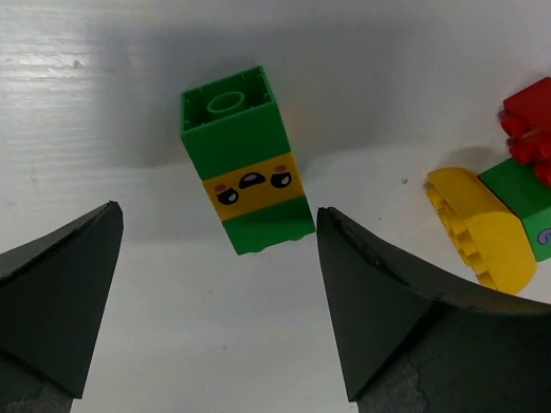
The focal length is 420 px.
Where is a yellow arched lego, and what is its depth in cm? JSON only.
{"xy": [485, 232], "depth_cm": 16.5}
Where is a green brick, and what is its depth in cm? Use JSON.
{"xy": [545, 209], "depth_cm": 16.1}
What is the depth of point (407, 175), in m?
0.185
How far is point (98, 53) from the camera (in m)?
0.144
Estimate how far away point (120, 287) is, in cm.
21.0
